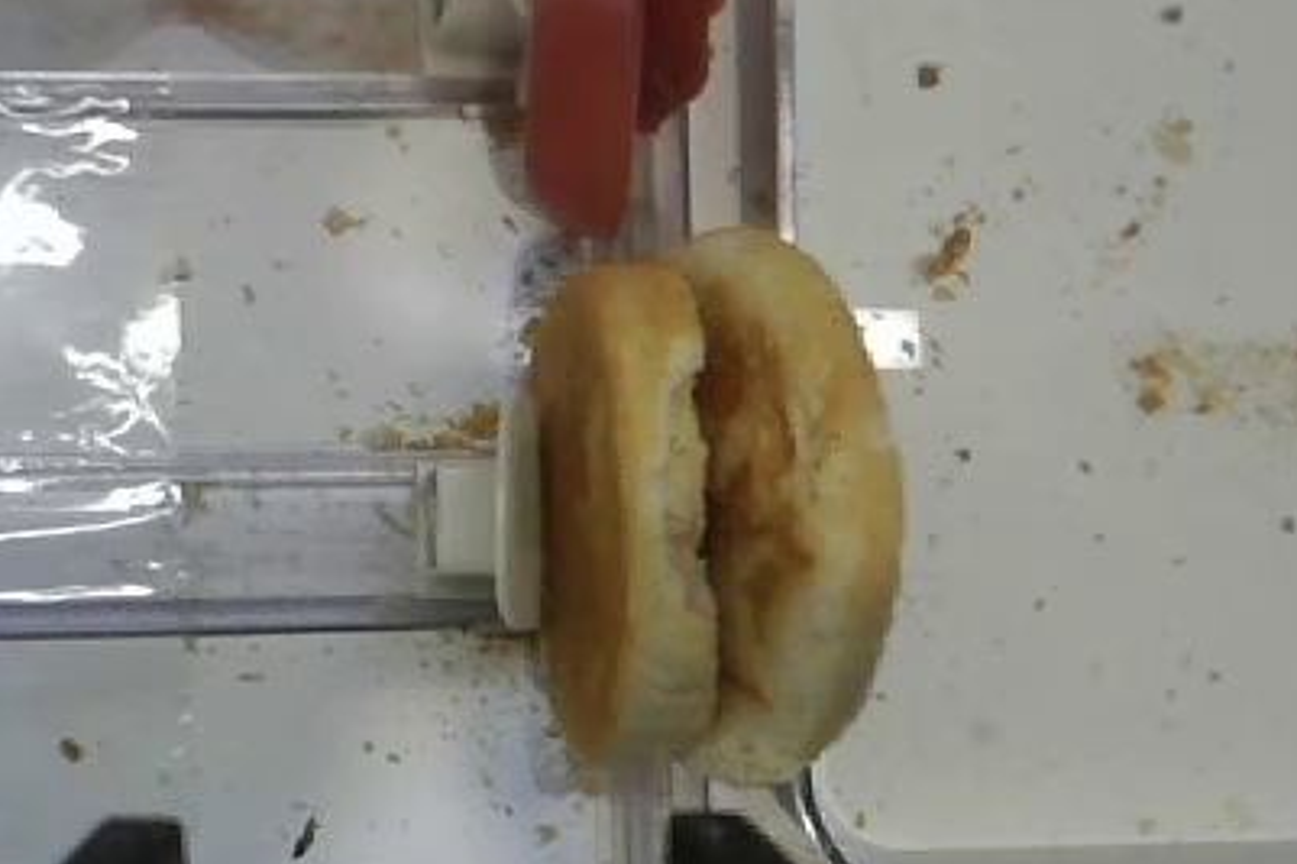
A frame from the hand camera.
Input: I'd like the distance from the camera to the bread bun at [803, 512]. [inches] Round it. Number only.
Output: 9
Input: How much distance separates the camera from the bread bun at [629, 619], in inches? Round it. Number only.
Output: 9
